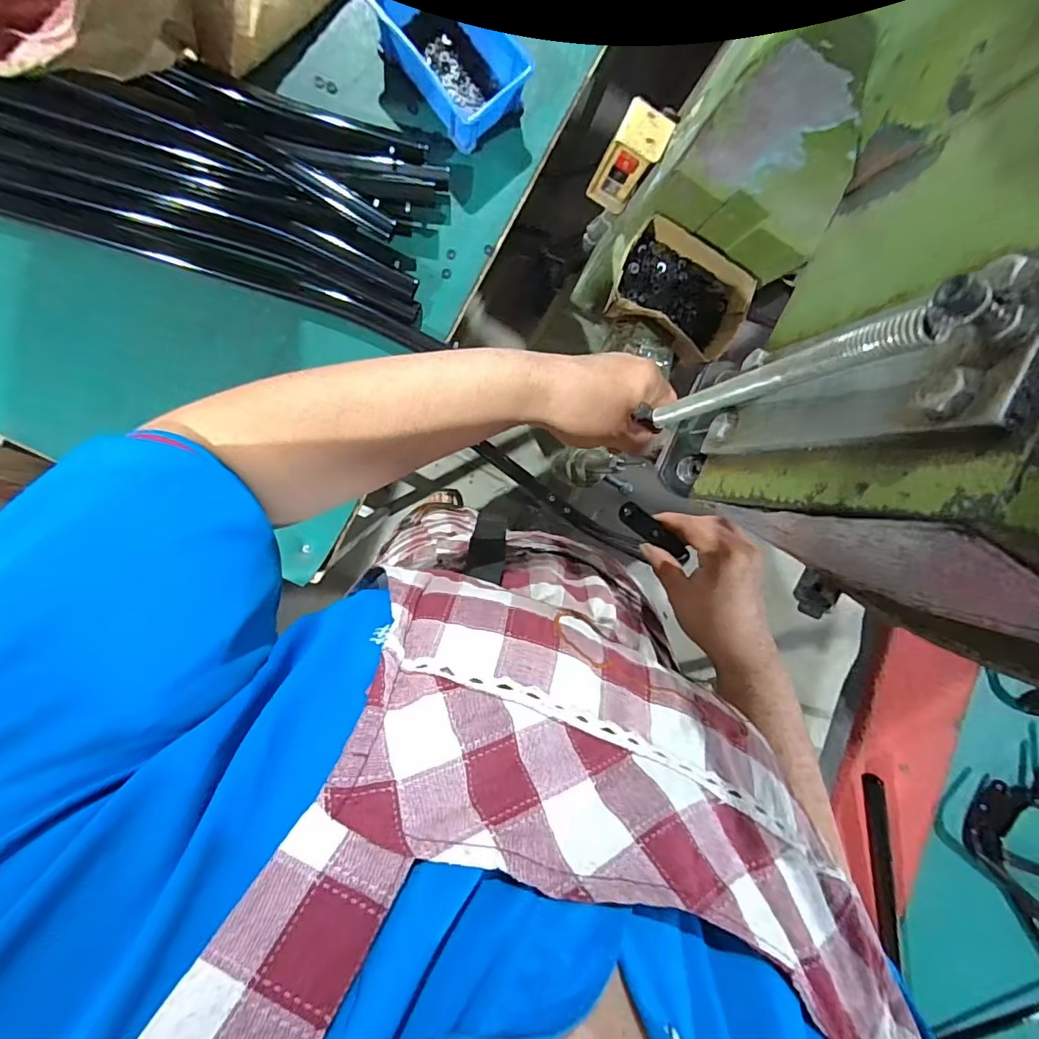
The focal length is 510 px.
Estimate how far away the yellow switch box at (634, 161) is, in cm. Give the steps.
Edge pixels: (657, 109), (604, 210)
Real size ≈ 12.6 cm
Size in the image = √((657 - 604)² + (210 - 109)²) = 114 px
Depth = focal length · real size / size in the image = 510 · 12.6 / 114 = 56.4 cm
